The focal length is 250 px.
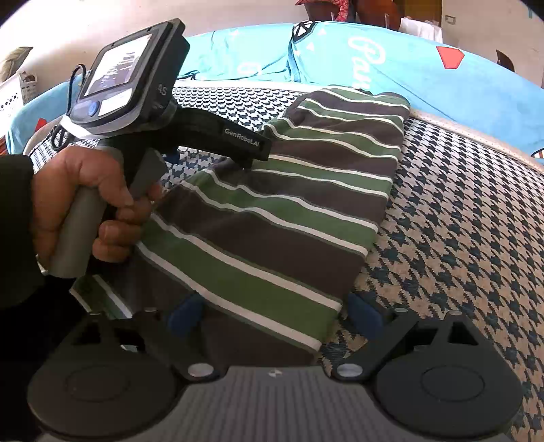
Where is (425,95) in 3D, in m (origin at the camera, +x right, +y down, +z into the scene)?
(0.293, -0.273, 0.371)

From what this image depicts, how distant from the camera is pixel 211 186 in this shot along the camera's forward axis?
0.796 feet

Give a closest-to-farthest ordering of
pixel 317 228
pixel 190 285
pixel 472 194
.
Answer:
pixel 190 285 < pixel 317 228 < pixel 472 194

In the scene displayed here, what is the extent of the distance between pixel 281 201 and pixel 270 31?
0.541m

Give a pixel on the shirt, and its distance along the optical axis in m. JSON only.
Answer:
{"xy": [289, 211], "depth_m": 0.204}

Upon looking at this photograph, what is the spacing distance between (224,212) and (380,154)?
193mm

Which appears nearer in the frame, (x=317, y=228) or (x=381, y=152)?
(x=317, y=228)

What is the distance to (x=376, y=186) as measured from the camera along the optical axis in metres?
0.228

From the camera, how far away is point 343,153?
27.2 centimetres

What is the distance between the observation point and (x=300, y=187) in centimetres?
23.4

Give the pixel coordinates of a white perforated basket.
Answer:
[14, 95]

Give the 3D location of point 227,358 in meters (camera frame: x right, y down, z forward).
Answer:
(-0.026, 0.068, 0.129)

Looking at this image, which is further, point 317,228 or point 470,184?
point 470,184

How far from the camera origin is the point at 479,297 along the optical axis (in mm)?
139

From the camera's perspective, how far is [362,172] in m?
0.247

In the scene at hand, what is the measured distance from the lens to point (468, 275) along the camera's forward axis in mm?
155

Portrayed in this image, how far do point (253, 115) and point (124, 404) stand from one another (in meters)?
0.434

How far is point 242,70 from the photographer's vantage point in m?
0.556

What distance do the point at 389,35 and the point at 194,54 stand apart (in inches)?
22.10
